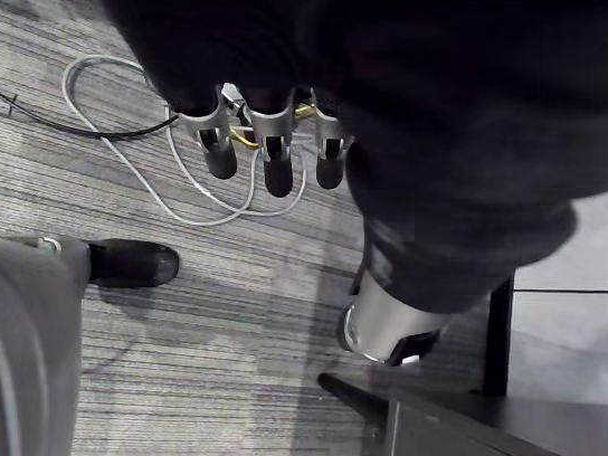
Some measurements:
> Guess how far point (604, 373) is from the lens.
560 mm
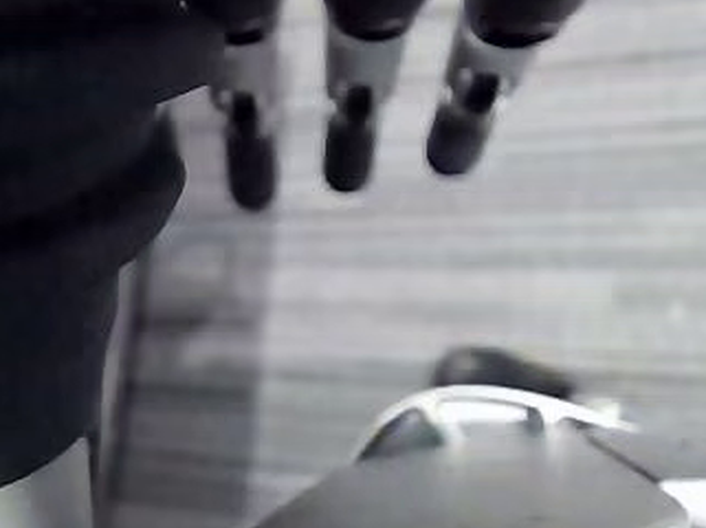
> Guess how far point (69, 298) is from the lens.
61 mm
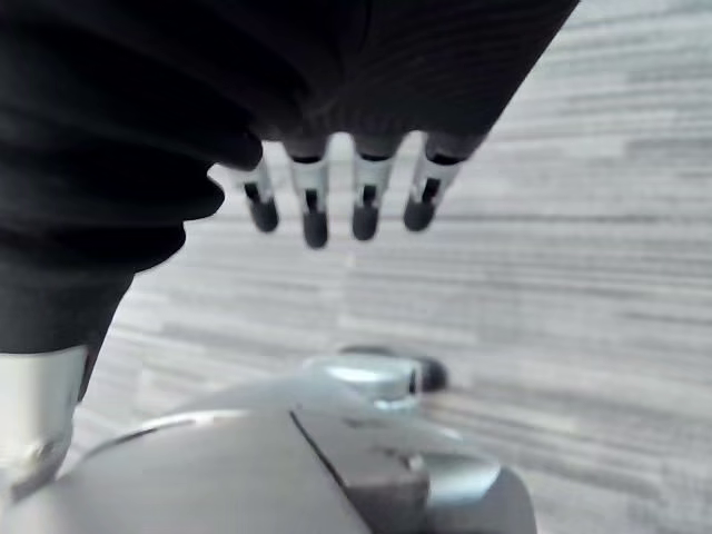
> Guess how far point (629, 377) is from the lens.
438 mm
